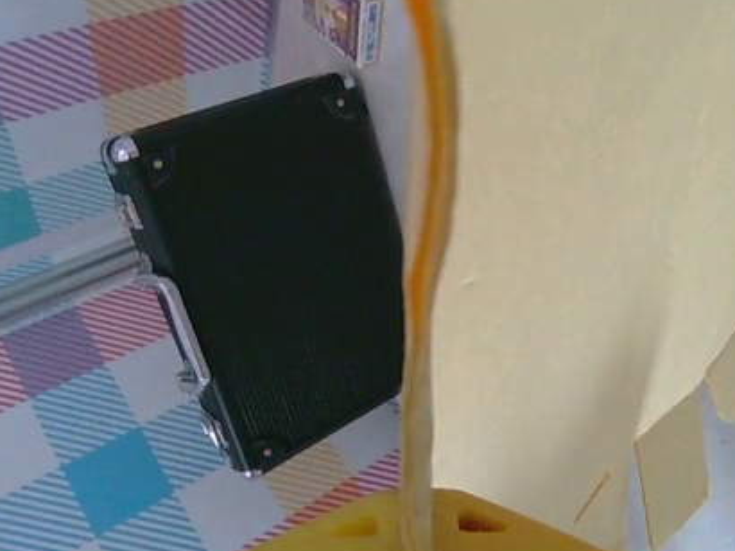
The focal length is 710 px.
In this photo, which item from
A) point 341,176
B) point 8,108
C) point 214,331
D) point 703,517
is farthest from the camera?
point 8,108

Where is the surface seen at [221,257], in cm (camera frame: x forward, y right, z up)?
(54.7, -11.1, 1.4)

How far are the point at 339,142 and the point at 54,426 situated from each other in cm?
46.4

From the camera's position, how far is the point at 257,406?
1.915 feet

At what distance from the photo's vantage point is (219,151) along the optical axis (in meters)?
0.535

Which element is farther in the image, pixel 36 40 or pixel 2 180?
pixel 2 180

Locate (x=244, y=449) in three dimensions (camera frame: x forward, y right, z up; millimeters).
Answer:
(584, -100, -142)

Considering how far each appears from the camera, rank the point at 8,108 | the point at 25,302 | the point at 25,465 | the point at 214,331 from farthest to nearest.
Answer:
the point at 25,302
the point at 25,465
the point at 8,108
the point at 214,331

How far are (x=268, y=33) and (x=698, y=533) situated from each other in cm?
60.9

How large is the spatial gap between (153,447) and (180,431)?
0.108 feet

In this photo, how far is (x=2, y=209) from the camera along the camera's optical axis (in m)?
0.745

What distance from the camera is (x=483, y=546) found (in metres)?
0.073

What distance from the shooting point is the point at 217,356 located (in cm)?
55.7

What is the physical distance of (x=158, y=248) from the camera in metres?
0.526

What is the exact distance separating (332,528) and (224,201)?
1.579 feet

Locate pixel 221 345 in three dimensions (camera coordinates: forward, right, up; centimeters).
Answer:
(55.8, -11.3, -5.4)

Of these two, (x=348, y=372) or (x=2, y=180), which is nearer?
(x=348, y=372)

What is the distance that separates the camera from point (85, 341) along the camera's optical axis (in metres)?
0.848

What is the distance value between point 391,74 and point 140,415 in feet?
1.604

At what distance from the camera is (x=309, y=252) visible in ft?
1.932

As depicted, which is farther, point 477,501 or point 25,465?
point 25,465

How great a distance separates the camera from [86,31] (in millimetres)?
630

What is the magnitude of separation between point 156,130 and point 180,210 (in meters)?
0.060
